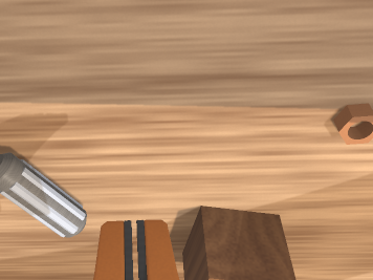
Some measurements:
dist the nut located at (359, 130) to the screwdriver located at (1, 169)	6.4 inches
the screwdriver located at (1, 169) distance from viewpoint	8.8 inches
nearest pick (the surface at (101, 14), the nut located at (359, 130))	the surface at (101, 14)
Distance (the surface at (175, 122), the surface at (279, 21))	2.5 inches
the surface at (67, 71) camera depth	8.2 inches
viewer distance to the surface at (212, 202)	10.6 inches
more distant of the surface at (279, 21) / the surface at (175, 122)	the surface at (175, 122)
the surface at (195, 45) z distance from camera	8.0 inches
